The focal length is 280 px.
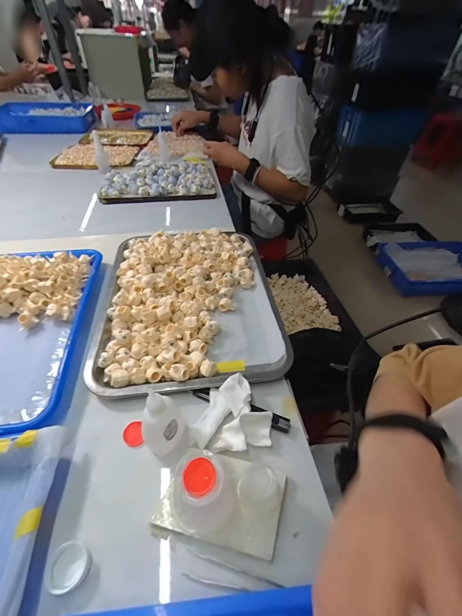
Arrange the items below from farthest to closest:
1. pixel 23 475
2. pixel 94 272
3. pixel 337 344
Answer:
1. pixel 337 344
2. pixel 94 272
3. pixel 23 475

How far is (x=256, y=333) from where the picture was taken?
0.408 m

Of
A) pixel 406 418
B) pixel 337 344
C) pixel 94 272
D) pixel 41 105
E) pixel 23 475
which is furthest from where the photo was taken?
pixel 41 105

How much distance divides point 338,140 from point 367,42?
509 mm

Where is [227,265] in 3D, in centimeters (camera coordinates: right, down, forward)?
(-0.6, -7.5, 49.5)

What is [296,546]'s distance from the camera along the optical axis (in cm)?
24.0

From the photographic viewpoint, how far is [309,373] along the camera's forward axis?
1.748ft

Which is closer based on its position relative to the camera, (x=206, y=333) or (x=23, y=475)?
(x=23, y=475)

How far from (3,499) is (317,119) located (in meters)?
2.218

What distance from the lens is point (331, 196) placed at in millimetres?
2397

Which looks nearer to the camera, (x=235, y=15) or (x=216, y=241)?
(x=216, y=241)

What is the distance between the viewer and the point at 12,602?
7.57 inches

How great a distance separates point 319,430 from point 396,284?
1.386 metres

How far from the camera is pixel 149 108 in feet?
5.240

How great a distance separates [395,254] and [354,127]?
1007 millimetres

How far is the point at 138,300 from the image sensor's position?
1.357 feet

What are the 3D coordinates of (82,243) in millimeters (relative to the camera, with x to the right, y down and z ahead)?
(-326, -141, 611)

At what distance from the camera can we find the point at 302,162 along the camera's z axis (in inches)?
31.74

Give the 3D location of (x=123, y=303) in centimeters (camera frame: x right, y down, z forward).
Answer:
(-15.7, -0.7, 40.8)

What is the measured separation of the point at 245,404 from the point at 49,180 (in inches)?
35.20

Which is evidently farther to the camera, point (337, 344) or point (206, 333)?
point (337, 344)

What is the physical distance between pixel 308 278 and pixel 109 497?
2.357 ft

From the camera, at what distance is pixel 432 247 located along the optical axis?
70.20 inches
